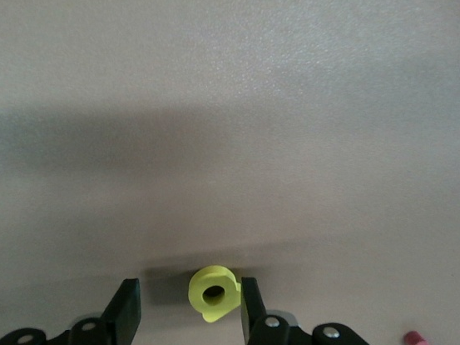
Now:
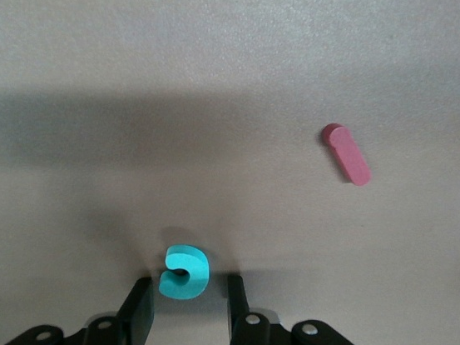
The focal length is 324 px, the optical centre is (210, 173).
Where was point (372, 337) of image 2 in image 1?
out of view
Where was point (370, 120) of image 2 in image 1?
[437, 327]
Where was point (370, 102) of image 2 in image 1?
[436, 316]
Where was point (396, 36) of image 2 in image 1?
[453, 276]
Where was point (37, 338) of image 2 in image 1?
on the gripper
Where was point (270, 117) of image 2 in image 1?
[365, 332]
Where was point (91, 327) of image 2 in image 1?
on the gripper
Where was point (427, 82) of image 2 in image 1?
out of view
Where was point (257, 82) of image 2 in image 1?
[356, 312]
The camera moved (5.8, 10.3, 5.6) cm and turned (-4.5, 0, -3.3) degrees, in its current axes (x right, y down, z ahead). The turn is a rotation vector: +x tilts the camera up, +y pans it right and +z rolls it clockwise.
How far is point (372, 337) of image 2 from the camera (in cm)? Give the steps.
Same point in image 1: out of view, so can't triangulate
Estimated depth ≈ 17.2 cm
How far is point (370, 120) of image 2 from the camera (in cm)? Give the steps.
Same point in image 1: (437, 327)
Lens distortion: small
Without the rotation = (437, 327) rotated by (4.5, 0, 3.3) degrees = (421, 309)
Shift in y = 309 - 120 = 189 px
Pixels from centre = 309 - 173 = 136 px
Depth = (focal length · move down - pixels from centre · move ahead) / shift = (324 · 10.3 - 136 · 5.6) / 189 = (3337.2 - 761.6) / 189 = 2575.6 / 189 = 13.6 cm
